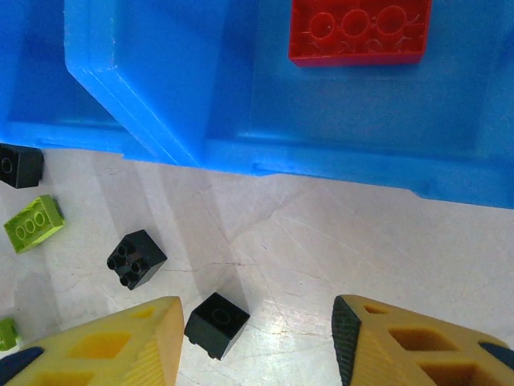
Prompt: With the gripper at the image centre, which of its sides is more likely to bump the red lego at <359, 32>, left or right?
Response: right

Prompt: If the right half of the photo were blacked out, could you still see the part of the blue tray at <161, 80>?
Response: yes

